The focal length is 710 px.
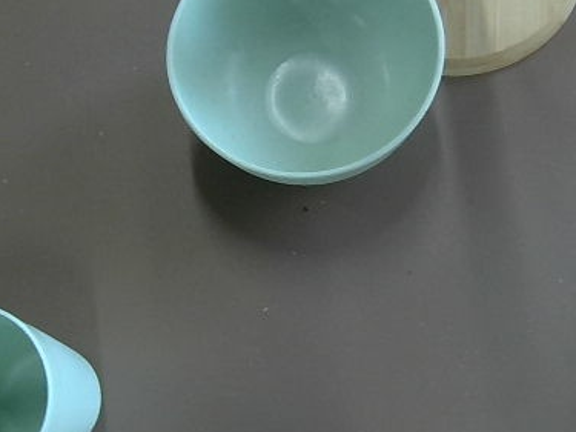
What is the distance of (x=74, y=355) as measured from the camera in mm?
356

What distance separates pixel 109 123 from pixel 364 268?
0.17 m

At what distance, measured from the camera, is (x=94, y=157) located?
0.41 meters

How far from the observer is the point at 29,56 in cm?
43.1

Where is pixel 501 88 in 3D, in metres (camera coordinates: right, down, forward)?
(0.118, -0.071, 0.393)

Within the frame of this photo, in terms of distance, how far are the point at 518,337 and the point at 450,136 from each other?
0.376 ft

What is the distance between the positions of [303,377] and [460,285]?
0.310 feet

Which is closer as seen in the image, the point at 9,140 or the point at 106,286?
the point at 106,286

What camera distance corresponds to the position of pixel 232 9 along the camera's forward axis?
0.38m

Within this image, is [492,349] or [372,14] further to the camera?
[372,14]

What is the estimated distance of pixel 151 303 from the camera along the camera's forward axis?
0.38m

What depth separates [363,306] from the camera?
368mm

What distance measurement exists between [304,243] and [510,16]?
16.9cm

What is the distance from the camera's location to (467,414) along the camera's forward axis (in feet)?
1.14

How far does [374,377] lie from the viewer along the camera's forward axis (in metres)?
0.36

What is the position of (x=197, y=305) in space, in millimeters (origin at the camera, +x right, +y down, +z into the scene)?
(-48, 47, 378)

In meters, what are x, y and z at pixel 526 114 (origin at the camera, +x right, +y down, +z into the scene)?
(0.130, -0.056, 0.387)

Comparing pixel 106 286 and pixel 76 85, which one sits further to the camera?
pixel 76 85

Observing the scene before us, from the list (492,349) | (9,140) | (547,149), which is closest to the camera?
(492,349)

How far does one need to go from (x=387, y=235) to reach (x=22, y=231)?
20.1cm

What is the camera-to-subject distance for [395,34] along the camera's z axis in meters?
0.37

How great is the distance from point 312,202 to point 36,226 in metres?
0.15

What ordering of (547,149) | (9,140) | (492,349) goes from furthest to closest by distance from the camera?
(9,140)
(547,149)
(492,349)
